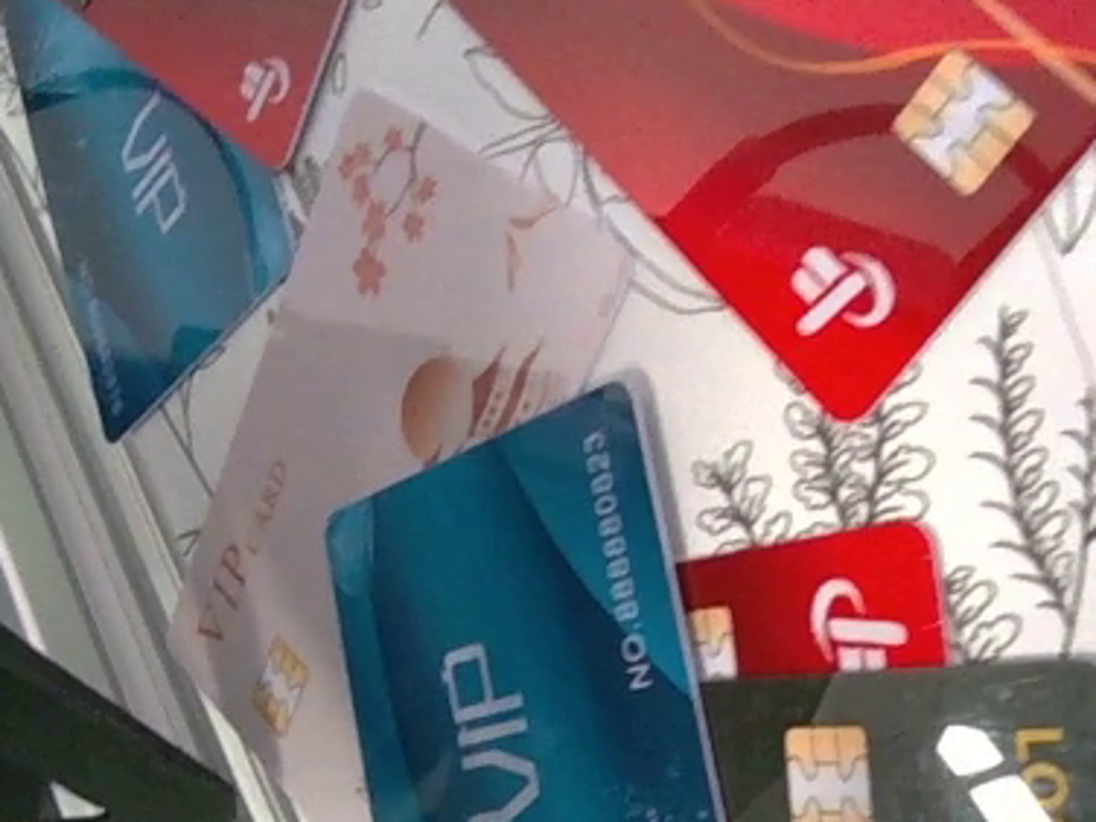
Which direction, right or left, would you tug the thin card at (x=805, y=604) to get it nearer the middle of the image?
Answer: Left.
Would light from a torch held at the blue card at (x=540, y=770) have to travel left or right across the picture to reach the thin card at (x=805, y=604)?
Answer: Right.
